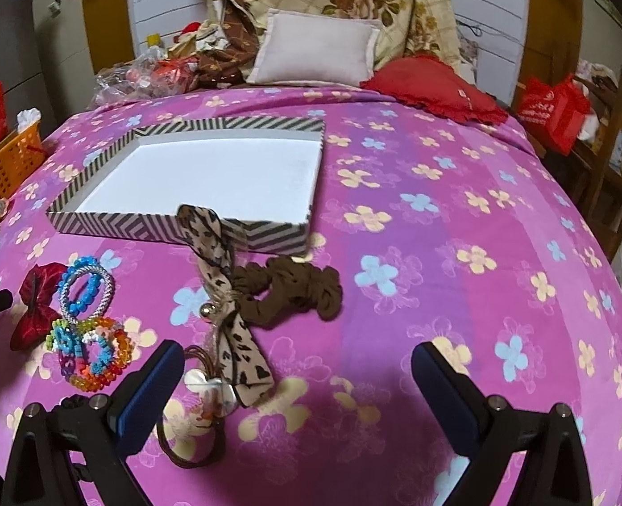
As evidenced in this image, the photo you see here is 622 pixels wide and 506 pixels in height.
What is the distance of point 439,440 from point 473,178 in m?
0.35

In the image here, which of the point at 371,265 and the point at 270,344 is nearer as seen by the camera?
the point at 270,344

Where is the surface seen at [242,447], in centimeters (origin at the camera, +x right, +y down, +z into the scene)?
(-3.8, 11.2, 12.4)

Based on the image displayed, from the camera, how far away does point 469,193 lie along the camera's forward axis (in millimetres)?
308

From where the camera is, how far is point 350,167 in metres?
0.33

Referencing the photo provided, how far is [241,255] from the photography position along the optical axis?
22.3 cm

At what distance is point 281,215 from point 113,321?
17.8 cm

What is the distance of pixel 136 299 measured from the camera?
0.19 meters

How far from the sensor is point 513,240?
0.831ft

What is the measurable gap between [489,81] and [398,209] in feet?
3.61

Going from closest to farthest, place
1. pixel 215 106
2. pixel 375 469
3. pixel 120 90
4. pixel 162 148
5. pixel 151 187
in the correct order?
pixel 375 469 < pixel 151 187 < pixel 162 148 < pixel 215 106 < pixel 120 90

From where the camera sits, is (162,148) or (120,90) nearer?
(162,148)

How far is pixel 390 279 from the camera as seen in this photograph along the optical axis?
0.21 meters

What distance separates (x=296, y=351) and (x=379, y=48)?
40.68 inches

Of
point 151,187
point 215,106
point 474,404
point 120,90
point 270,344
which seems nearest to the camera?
point 474,404

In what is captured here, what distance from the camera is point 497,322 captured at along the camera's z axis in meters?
0.18

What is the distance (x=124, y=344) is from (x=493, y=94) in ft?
4.55

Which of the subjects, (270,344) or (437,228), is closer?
(270,344)

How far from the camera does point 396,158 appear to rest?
1.152ft

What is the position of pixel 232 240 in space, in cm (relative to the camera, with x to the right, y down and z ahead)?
(-6.3, -1.1, 21.4)

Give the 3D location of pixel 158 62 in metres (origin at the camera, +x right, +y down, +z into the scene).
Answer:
(-0.571, -0.750, 0.742)

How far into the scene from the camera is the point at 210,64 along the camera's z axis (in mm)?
726

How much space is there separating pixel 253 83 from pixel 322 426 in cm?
94.6
